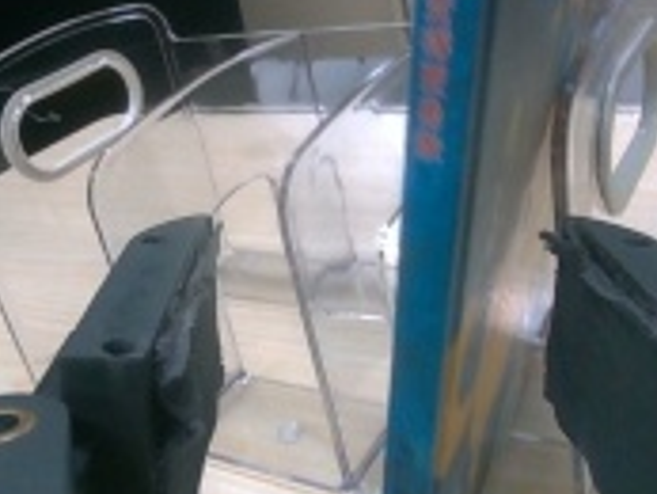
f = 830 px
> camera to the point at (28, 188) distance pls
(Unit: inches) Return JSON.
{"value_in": 13.3}
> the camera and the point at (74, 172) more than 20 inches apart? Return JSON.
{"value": false}
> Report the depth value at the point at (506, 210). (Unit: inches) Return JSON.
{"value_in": 5.2}
